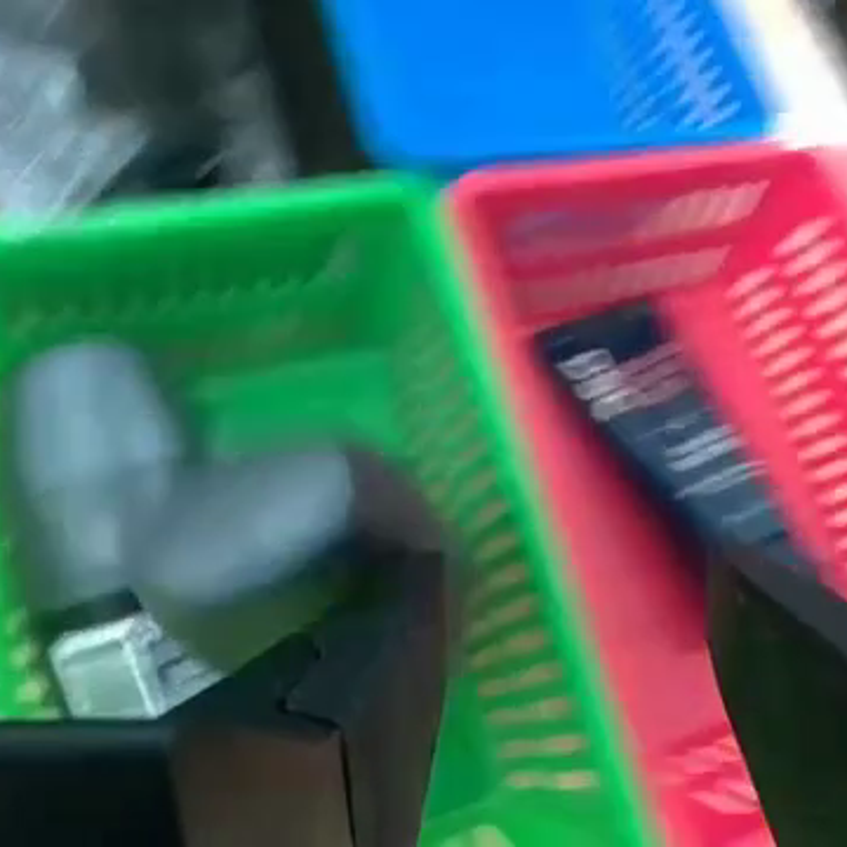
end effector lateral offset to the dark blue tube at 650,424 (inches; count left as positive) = -1.1
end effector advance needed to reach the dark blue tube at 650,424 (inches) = 3.8
